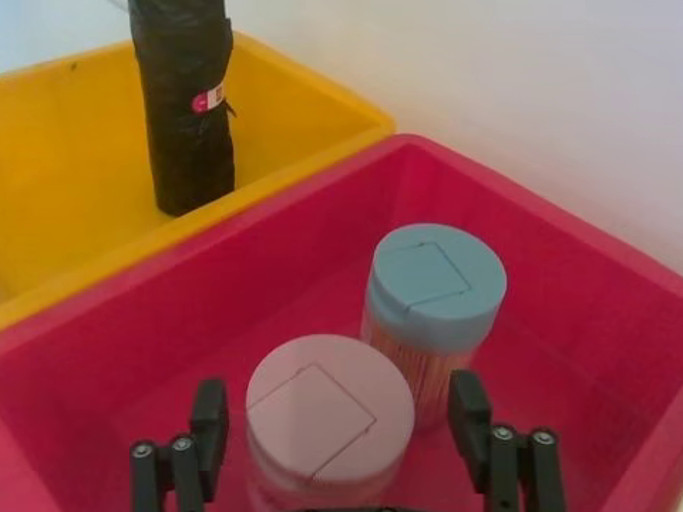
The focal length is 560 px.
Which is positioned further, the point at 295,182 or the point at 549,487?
the point at 295,182

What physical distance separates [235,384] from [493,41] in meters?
0.197

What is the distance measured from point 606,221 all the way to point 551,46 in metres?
0.082

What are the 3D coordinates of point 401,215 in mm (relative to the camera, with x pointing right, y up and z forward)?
(32, 22, 303)

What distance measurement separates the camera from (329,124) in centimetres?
32.1

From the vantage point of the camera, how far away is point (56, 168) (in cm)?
36.2

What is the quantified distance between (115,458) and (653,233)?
24.6 centimetres

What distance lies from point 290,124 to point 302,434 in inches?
9.30

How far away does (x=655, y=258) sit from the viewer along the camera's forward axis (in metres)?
0.253

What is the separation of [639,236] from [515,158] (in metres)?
0.067

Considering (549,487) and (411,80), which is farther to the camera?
(411,80)

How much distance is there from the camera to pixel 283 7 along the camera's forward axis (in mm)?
358

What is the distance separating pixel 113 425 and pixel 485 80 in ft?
0.767

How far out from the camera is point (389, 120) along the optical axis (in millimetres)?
294

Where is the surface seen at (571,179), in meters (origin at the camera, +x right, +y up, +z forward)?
(0.107, 0.035, 0.267)

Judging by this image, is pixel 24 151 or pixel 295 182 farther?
pixel 24 151

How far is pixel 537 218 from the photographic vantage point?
0.811ft

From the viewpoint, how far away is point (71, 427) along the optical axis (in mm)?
216

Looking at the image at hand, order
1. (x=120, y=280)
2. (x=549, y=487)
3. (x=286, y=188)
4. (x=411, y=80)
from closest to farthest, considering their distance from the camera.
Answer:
(x=549, y=487) < (x=120, y=280) < (x=286, y=188) < (x=411, y=80)

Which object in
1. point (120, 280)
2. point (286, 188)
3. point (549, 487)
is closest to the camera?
point (549, 487)

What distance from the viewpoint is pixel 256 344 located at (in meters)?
0.264

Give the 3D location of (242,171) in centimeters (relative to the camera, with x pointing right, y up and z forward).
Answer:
(-6.5, 5.6, 36.6)

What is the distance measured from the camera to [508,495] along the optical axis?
0.132 metres
